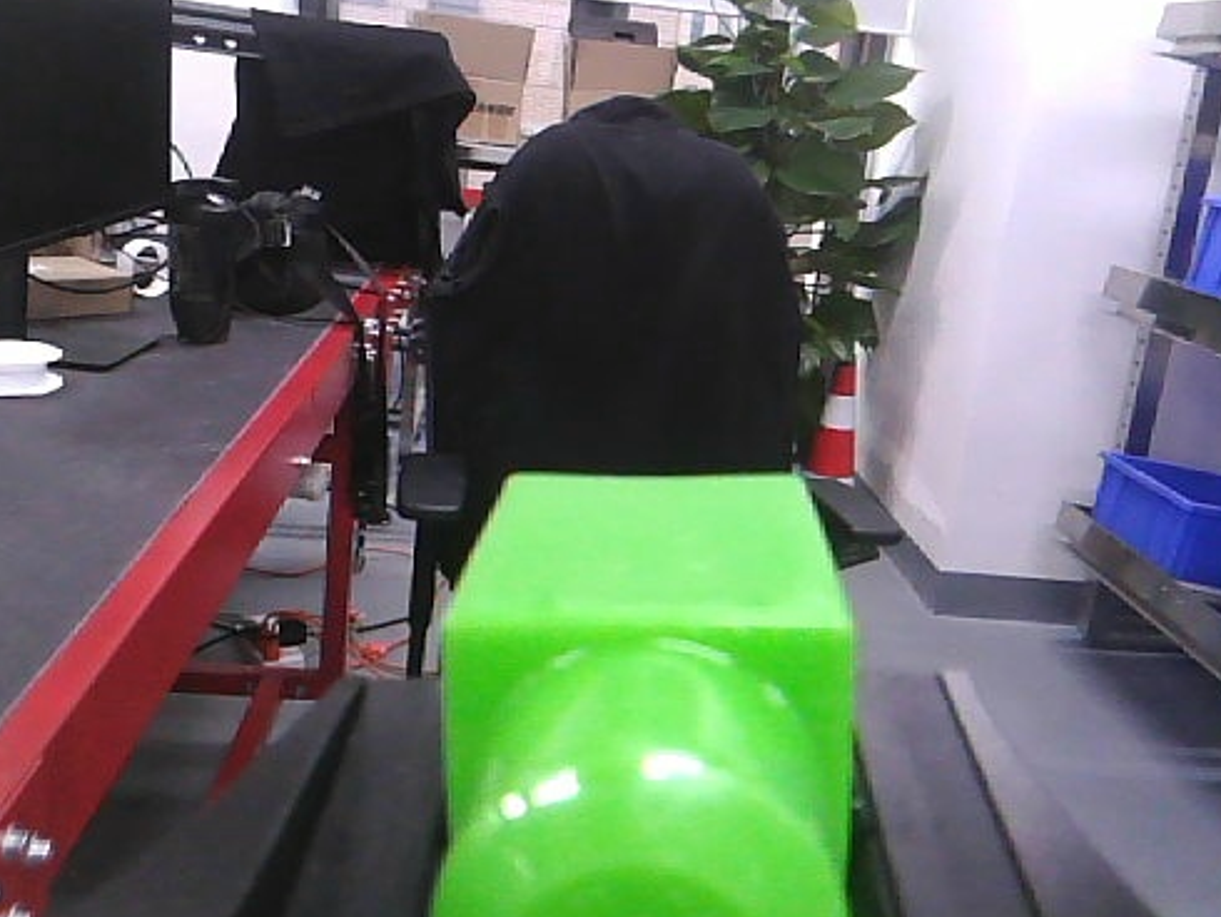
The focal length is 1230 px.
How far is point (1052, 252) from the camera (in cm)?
258.2
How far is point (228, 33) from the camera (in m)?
2.022
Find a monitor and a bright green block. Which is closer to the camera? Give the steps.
Monitor: pixel (68, 26), depth ~ 134.6 cm
Bright green block: pixel (649, 641), depth ~ 8.7 cm
Comparison: 8.7 < 134.6
Closer to the camera: bright green block
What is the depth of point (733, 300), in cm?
175.1
